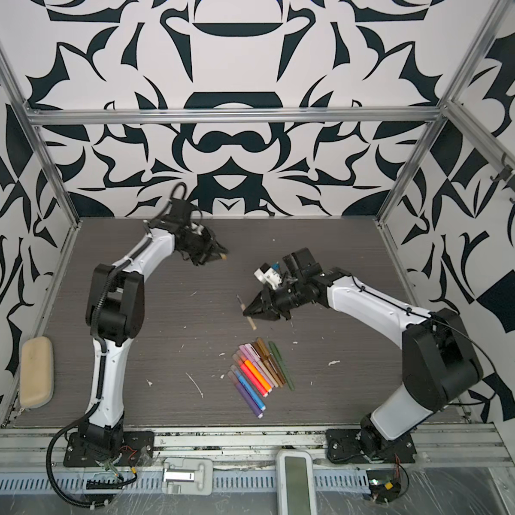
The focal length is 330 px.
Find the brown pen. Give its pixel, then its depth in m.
(254, 344), 0.909 m
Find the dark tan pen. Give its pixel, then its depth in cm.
(262, 345), 90.5 cm
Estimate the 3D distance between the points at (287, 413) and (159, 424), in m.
0.316
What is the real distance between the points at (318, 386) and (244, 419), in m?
0.211
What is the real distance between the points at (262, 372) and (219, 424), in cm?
16.7
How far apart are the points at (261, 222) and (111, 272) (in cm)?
81.2
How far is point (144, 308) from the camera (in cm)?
63.2
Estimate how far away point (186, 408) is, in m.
0.816
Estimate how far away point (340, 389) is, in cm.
84.1
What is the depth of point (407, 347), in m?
0.476
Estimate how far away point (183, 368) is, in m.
0.877
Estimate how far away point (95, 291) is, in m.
0.593
